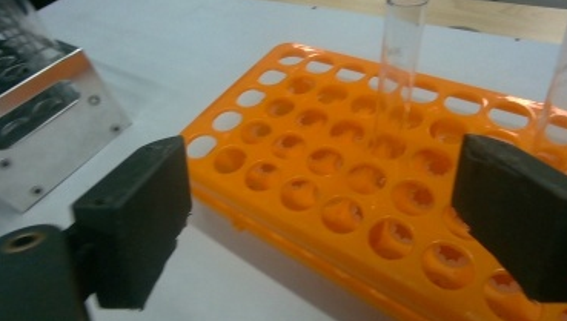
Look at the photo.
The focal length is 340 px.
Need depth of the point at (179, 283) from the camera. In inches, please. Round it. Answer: The camera is 7 inches from the point at (179, 283).
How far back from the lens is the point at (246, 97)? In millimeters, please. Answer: Approximately 217 millimeters.
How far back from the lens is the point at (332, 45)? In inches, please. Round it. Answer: Approximately 12 inches.
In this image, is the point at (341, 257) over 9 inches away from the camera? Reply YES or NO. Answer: NO
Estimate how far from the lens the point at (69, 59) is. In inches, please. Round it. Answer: Depth: 9 inches.
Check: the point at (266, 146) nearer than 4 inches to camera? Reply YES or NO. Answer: NO
